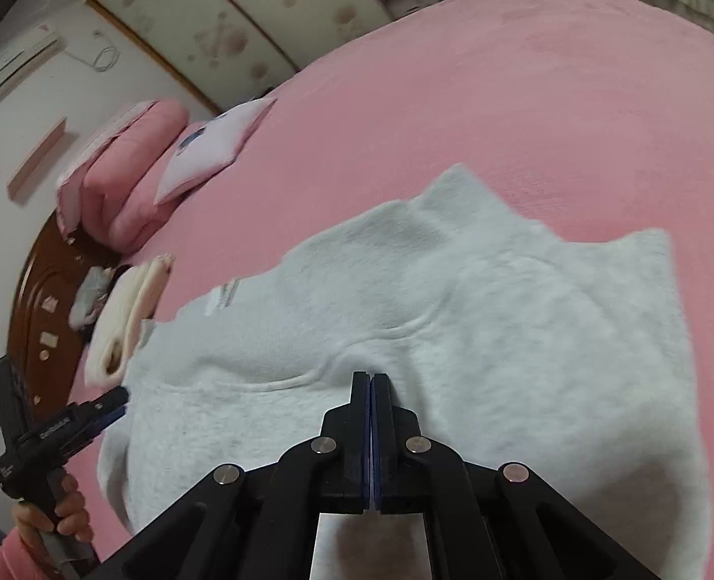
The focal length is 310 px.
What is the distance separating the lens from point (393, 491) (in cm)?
6.2

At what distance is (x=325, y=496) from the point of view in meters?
0.062

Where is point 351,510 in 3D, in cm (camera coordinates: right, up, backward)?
(-0.2, -5.3, -6.2)

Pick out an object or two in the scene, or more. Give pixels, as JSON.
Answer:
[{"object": "wooden headboard", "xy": [37, 304]}, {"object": "sweater", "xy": [510, 339]}]

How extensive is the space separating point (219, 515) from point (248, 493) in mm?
12

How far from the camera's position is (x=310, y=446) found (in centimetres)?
7.5

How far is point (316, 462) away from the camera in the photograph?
6.9 cm

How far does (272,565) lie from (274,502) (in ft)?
0.057

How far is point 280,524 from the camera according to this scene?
0.048 meters

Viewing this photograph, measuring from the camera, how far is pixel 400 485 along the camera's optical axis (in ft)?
0.212

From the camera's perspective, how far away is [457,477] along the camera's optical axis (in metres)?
0.061

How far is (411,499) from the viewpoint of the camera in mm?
61

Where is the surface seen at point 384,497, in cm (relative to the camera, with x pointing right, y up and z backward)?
(0.6, -4.8, -6.1)
